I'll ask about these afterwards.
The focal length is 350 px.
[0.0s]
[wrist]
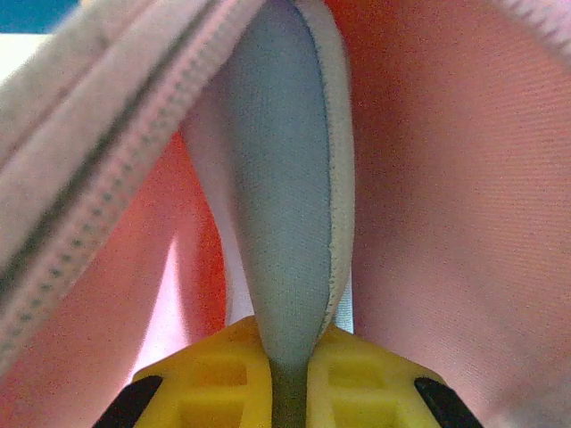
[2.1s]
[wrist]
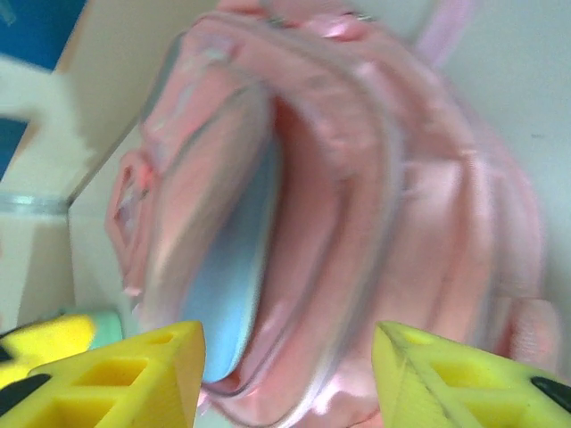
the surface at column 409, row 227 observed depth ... 19 centimetres
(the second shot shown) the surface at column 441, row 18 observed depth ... 27 centimetres
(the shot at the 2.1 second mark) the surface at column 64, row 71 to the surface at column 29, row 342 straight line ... 42 centimetres
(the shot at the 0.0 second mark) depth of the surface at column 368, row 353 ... 7 centimetres
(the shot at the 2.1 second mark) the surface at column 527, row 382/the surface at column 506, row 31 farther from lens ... the surface at column 506, row 31
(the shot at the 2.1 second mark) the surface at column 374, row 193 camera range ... 18 centimetres
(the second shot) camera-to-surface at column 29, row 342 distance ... 25 centimetres
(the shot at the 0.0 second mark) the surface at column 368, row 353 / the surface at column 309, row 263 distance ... 2 centimetres
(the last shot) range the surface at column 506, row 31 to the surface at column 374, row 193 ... 16 centimetres
